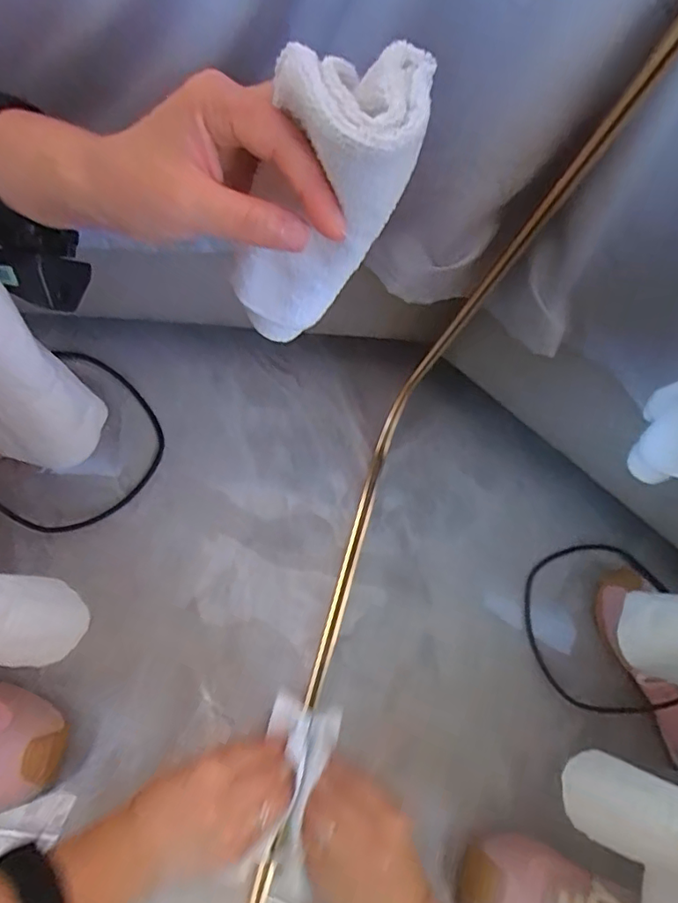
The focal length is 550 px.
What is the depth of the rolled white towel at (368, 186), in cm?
25.2
